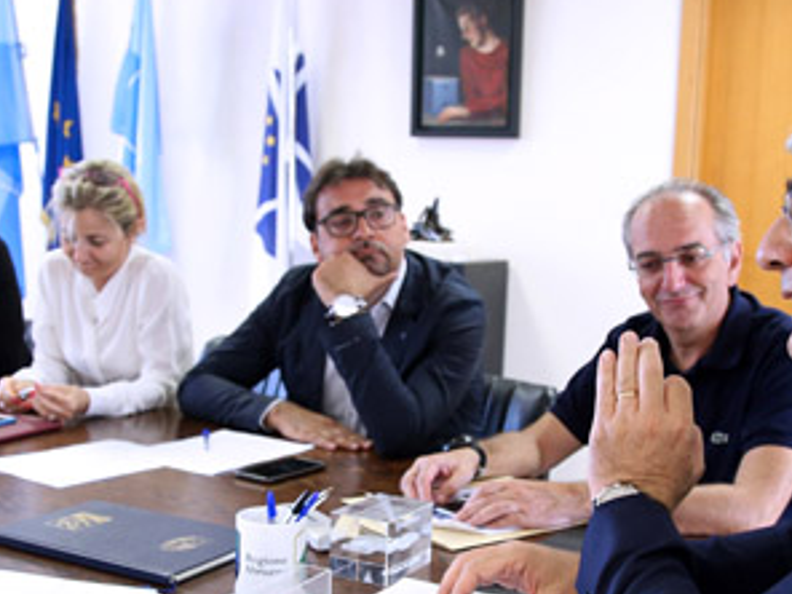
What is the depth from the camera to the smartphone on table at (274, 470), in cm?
209.6
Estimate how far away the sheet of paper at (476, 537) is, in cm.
173.8
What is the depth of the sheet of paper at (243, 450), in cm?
226.4
